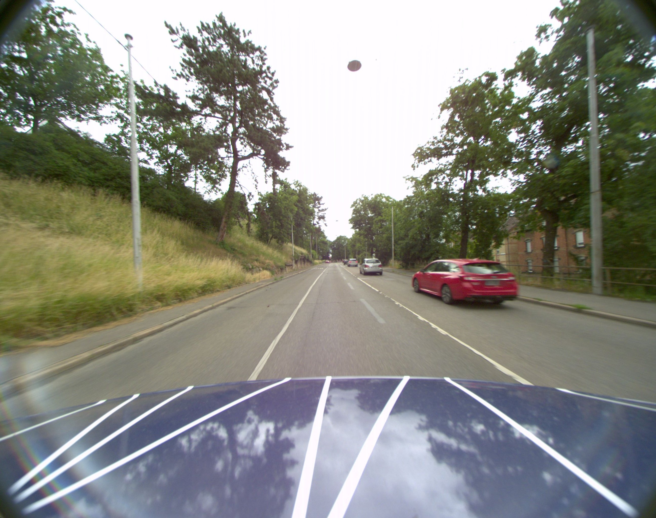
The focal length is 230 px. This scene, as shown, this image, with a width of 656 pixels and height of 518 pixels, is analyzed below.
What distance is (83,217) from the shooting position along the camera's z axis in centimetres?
1254

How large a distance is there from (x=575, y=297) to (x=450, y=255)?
14.8m

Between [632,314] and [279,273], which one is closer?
[632,314]

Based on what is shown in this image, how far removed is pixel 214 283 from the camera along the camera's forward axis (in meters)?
11.1

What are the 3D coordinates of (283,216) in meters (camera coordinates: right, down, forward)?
(-6.30, -6.25, 31.87)

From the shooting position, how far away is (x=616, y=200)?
8.45 m

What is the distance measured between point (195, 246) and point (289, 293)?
459 inches

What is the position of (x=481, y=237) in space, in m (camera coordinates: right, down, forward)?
(10.98, -1.75, 16.66)

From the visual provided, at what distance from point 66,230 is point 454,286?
16.9 m

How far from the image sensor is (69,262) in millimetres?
7651

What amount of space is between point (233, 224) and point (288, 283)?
12.9m

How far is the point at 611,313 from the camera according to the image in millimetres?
6042

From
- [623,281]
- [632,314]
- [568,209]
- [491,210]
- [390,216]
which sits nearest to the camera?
[632,314]

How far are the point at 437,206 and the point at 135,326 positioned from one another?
20112 mm

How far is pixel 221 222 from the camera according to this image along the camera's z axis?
960 inches

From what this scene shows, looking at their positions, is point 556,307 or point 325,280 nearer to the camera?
point 556,307

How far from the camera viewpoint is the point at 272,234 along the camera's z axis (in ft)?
112

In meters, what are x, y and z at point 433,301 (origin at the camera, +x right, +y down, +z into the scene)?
(3.95, 1.50, 8.70)

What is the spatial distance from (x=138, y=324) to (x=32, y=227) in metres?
9.61

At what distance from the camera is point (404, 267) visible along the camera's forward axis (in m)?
29.7

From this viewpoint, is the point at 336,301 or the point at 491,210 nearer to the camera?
the point at 336,301

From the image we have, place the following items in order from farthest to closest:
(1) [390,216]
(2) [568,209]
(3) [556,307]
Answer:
(1) [390,216], (2) [568,209], (3) [556,307]

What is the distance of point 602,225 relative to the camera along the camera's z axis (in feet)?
26.4
